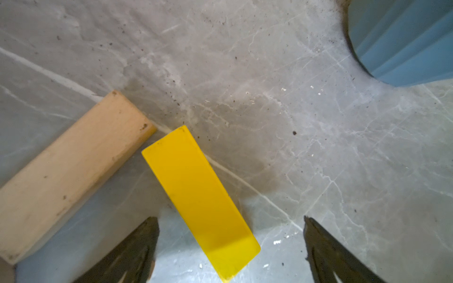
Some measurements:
Q: The yellow block at (198, 198): does the gripper go up or down in its camera picture to point straight at it?
A: Up, as the camera sees it.
Q: To grab the yellow block at (198, 198), do I steer left or right?
A: Going by the photo, left.
